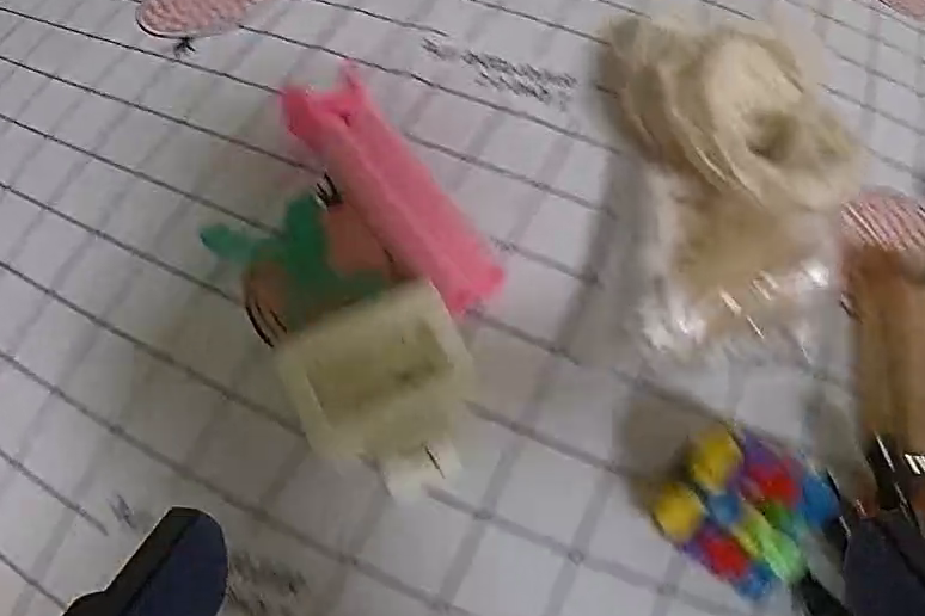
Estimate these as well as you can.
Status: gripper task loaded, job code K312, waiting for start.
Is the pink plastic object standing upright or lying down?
Lying down
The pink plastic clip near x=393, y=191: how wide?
2.7 centimetres
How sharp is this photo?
It is rather blurry, with soft edges and smeared detail.
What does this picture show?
A white cloth with dark grid lines holds a long pink plastic object, an off-white plastic piece, a beige bundle with clear plastic, and a cluster of colourful beads or balls, with dark gripper tips at the edge.
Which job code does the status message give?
K312
